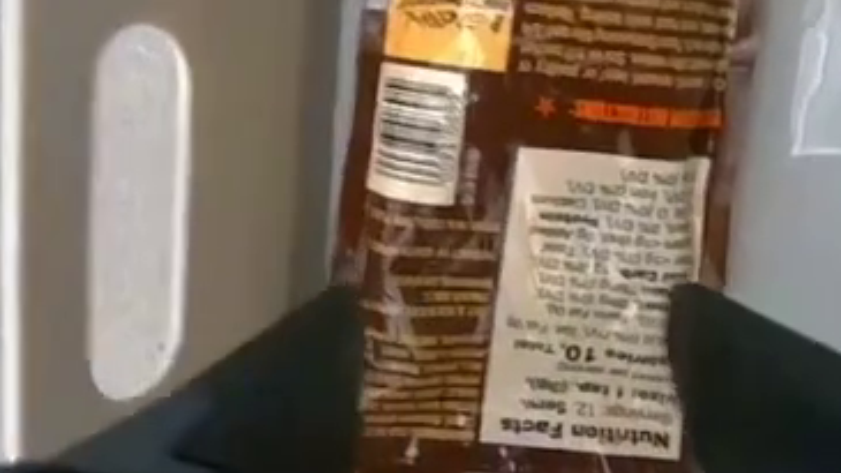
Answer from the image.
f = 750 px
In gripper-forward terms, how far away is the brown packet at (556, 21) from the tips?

About 0.027 meters.

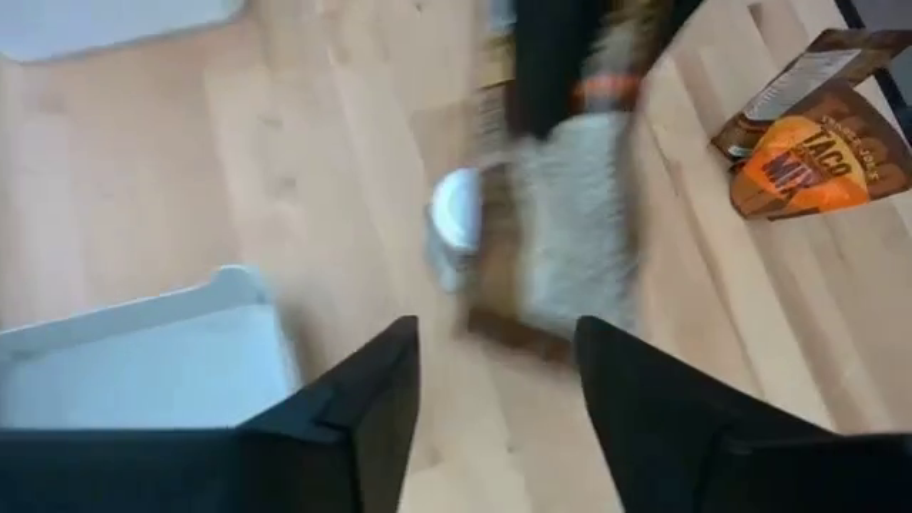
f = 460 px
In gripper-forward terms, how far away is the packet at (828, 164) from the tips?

About 0.210 meters.

